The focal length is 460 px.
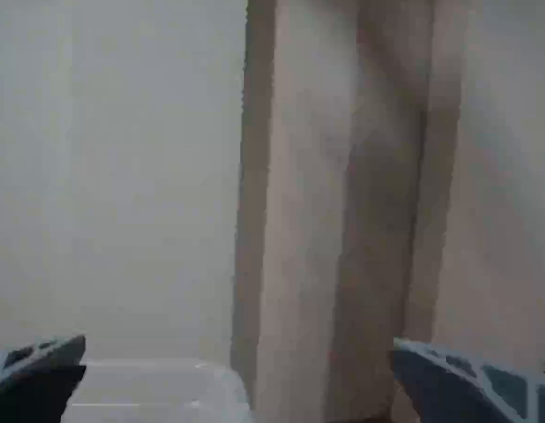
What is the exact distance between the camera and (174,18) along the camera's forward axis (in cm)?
125.0

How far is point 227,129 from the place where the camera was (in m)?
1.35

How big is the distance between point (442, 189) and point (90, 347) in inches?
52.65

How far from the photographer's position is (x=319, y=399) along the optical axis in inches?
73.82

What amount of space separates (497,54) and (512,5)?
0.20 m

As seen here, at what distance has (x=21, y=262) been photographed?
4.558ft

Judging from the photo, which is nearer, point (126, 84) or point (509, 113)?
point (126, 84)

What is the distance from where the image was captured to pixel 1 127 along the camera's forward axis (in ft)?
4.28

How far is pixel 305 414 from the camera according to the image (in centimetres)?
186.7

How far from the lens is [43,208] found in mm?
1386

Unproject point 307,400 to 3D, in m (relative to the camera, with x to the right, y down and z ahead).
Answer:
(0.151, 0.782, 1.856)

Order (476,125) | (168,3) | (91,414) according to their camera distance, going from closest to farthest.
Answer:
(91,414), (168,3), (476,125)

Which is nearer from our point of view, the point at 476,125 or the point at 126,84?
the point at 126,84

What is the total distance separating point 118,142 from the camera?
4.137ft

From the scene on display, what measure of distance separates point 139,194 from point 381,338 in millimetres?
1199

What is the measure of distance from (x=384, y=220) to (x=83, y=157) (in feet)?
3.76

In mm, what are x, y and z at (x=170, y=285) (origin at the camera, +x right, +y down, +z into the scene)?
(-311, 230, 1386)

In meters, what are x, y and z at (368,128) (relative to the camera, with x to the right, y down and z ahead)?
(0.364, -0.312, 1.722)

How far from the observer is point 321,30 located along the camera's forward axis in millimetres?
1602

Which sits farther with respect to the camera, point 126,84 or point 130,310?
point 130,310

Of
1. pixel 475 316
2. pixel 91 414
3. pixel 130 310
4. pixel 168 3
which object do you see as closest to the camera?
pixel 91 414

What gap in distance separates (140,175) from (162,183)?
0.218ft

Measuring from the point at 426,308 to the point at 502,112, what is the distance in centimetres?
79.3
